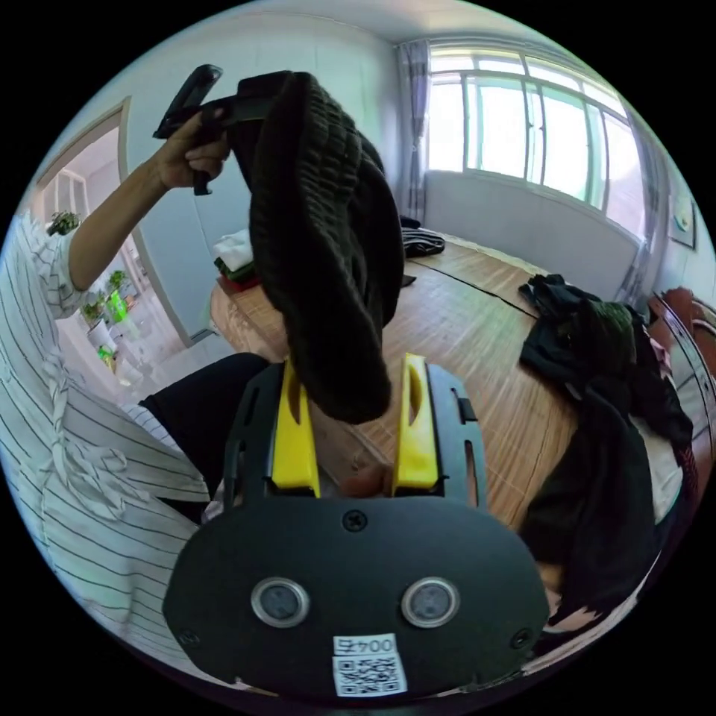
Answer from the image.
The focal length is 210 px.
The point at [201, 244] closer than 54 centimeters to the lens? No
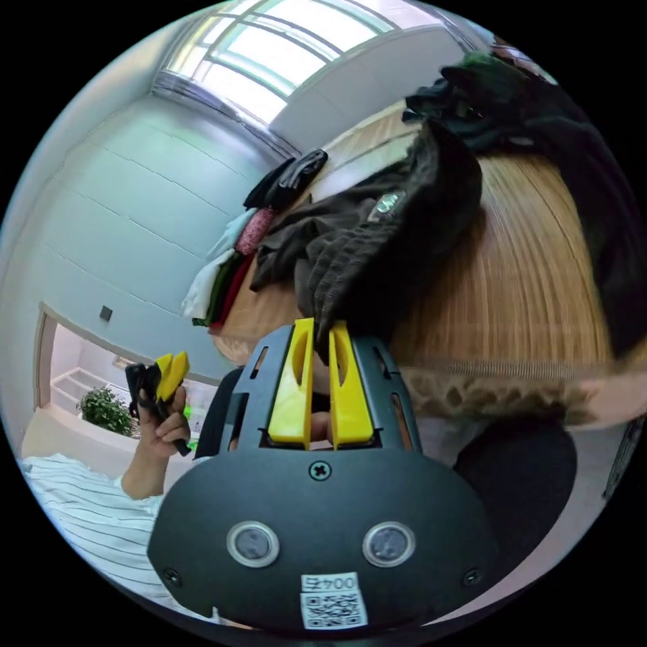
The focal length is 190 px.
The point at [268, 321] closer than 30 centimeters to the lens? No
